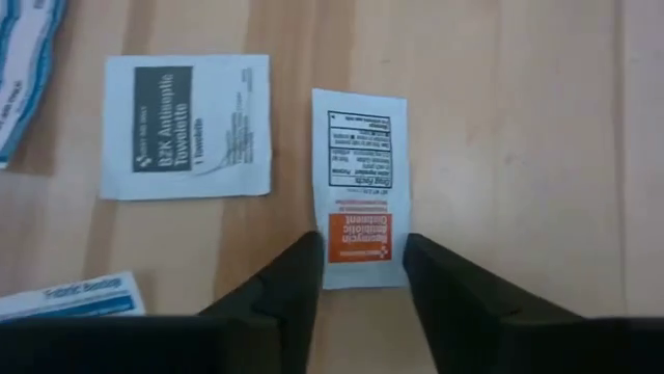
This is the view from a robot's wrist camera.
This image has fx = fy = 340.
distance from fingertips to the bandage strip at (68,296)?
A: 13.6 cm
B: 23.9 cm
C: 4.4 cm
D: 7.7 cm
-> D
